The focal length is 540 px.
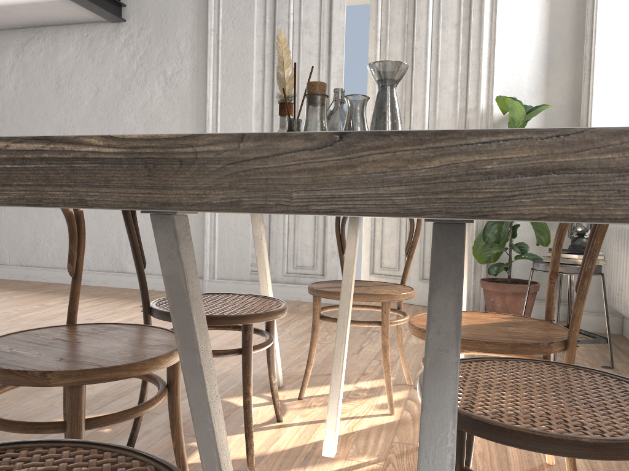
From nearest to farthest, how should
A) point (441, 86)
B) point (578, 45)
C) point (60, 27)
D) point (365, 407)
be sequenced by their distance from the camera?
1. point (365, 407)
2. point (578, 45)
3. point (441, 86)
4. point (60, 27)

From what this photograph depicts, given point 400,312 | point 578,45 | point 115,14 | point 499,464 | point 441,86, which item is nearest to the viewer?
point 499,464

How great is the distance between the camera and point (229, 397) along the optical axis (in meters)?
2.18

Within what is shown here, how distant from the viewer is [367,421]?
1.98 m

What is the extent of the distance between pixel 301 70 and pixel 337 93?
3319 mm

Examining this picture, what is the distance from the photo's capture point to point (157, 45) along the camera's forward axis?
16.1 feet

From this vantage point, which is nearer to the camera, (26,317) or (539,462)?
(539,462)

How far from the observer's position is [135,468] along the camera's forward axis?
2.08 ft

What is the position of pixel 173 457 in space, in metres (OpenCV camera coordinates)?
(-0.43, 0.66, 1.65)

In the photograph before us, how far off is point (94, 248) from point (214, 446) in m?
4.71

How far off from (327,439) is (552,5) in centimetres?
370

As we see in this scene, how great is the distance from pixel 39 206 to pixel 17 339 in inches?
45.7

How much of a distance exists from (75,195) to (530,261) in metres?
4.25

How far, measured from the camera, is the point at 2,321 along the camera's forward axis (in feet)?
11.4

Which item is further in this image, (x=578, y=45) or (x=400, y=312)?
(x=578, y=45)

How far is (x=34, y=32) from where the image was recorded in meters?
5.27

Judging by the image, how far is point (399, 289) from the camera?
2222mm

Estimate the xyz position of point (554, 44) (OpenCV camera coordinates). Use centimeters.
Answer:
(176, -144, 400)

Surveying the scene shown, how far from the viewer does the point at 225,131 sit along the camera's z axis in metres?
4.75

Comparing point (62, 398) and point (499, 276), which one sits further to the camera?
point (499, 276)

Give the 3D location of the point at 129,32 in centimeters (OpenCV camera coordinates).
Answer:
(-169, -190, 497)

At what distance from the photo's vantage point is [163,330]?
1347 millimetres

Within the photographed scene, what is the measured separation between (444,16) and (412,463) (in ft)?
12.3
